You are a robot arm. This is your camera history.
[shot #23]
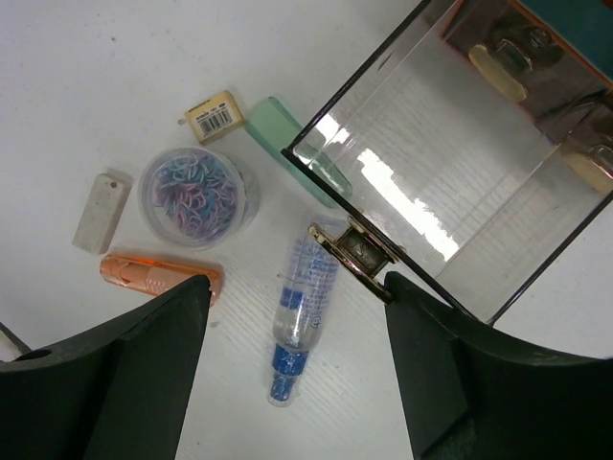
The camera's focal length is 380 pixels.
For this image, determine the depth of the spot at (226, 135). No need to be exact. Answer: around 255mm
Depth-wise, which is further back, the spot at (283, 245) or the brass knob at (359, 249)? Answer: the spot at (283, 245)
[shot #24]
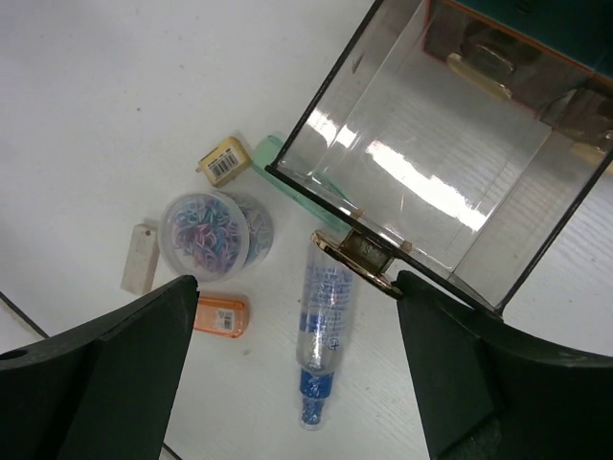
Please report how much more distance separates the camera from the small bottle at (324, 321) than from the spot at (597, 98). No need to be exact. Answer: around 76mm
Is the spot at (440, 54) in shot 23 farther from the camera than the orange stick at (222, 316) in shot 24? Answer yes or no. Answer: no
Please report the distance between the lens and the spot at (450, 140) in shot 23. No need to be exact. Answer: around 248mm
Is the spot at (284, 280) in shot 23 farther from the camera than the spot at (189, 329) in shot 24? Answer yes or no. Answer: yes
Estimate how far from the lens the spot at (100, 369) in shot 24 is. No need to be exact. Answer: around 81mm
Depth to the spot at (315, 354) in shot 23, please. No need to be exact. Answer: around 274mm
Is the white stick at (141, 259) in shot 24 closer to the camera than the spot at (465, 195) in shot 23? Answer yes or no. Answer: no
